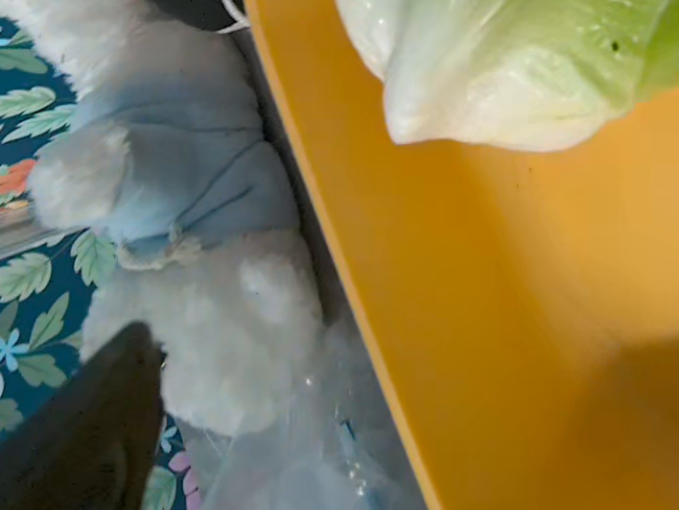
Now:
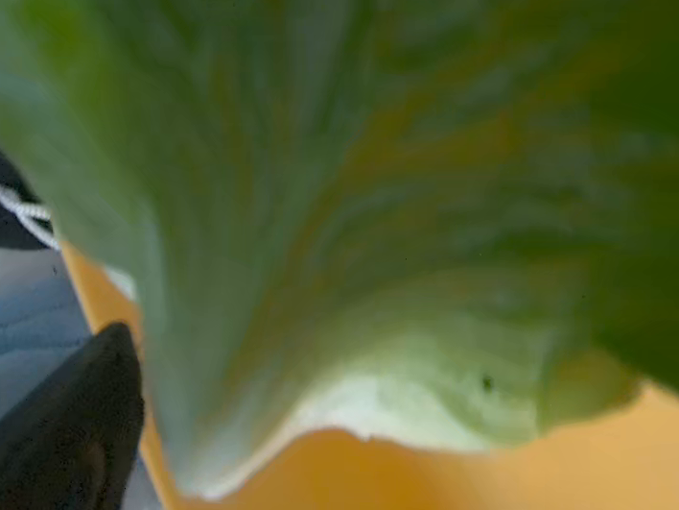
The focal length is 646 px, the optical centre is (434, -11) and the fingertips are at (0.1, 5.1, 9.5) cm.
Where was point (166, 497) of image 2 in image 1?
[319, 184]
